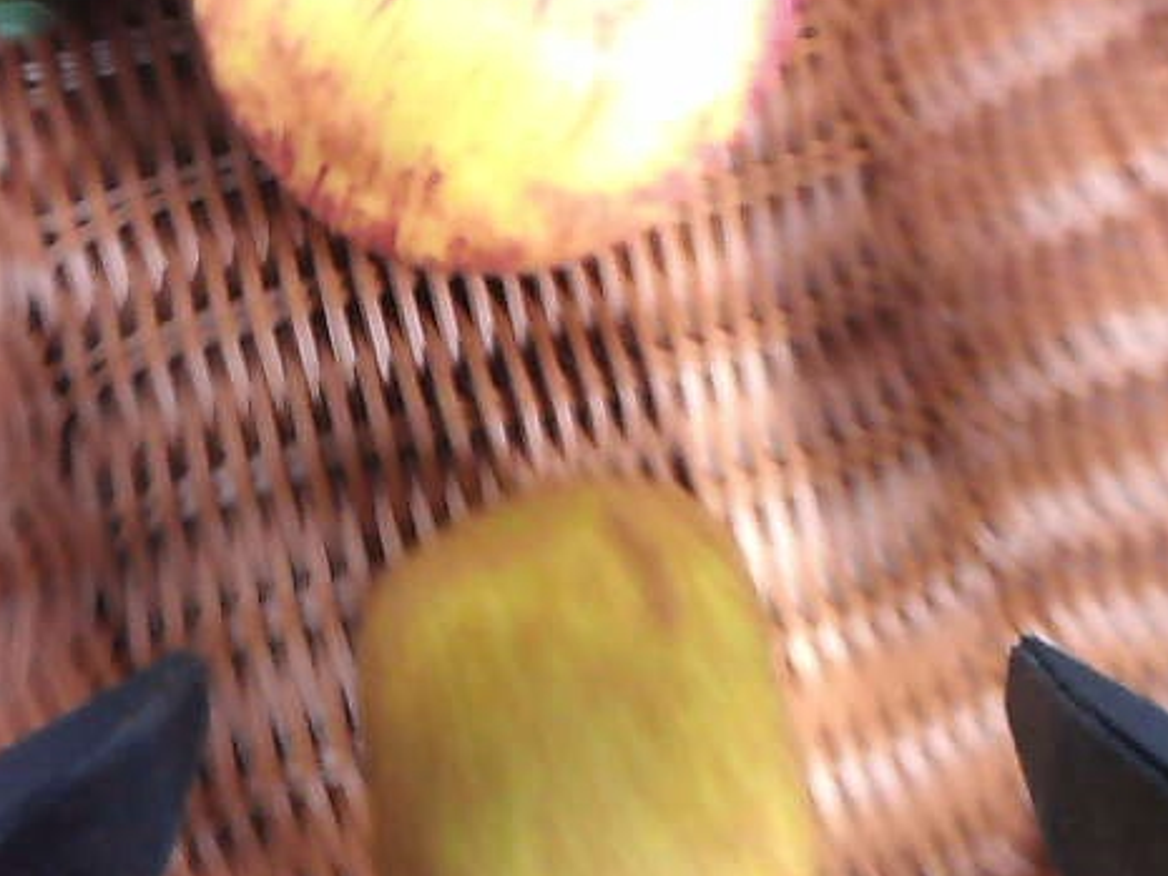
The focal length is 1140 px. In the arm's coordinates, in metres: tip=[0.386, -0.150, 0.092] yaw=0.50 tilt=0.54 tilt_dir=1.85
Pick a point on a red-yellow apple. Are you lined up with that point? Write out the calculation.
Red-yellow apple: pixel (506, 11)
Where the gripper would land: (620, 676)
Error right in the image ≈ -0.013 m
Error up in the image ≈ 0.065 m
Image right, in the arm's axes = (cos(yaw), sin(yaw)) = (cos(0.50), sin(0.50)) = (0.878, 0.479)
Image up, in the arm's axes = (-sin(yaw), cos(yaw)) = (-0.479, 0.878)
Move = error right × image right + error up × image up = -0.013 × (0.878, 0.479) + 0.065 × (-0.479, 0.878) = (-0.043, 0.051) m
Goal = tip + move = (0.386, -0.150) + (-0.043, 0.051) = (0.343, -0.099) m
Length of the move = √((-0.043)² + 0.051²) = 0.067 m
Lined up (within 0.02 m)? 0.067 ≥ 0.02, so no
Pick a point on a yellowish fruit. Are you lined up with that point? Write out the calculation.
Yellowish fruit: pixel (581, 764)
Where the gripper would land: (620, 676)
Error right in the image ≈ -0.004 m
Error up in the image ≈ -0.009 m
Image right, in the arm's axes = (cos(yaw), sin(yaw)) = (cos(0.50), sin(0.50)) = (0.878, 0.479)
Image up, in the arm's axes = (-sin(yaw), cos(yaw)) = (-0.479, 0.878)
Move = error right × image right + error up × image up = -0.004 × (0.878, 0.479) + (-0.009) × (-0.479, 0.878) = (0.001, -0.010) m
Goal = tip + move = (0.386, -0.150) + (0.001, -0.010) = (0.387, -0.160) m
Length of the move = √(0.001² + (-0.010)²) = 0.010 m
Lined up (within 0.02 m)? 0.010 < 0.02, so yes
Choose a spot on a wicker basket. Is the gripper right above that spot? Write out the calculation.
Wicker basket: pixel (995, 302)
Where the gripper would land: (620, 676)
Error right in the image ≈ 0.062 m
Error up in the image ≈ 0.051 m
Image right, in the arm's axes = (cos(yaw), sin(yaw)) = (cos(0.50), sin(0.50)) = (0.878, 0.479)
Image up, in the arm's axes = (-sin(yaw), cos(yaw)) = (-0.479, 0.878)
Move = error right × image right + error up × image up = 0.062 × (0.878, 0.479) + 0.051 × (-0.479, 0.878) = (0.030, 0.074) m
Goal = tip + move = (0.386, -0.150) + (0.030, 0.074) = (0.416, -0.076) m
Length of the move = √(0.030² + 0.074²) = 0.080 m
Lined up (within 0.02 m)? 0.080 ≥ 0.02, so no
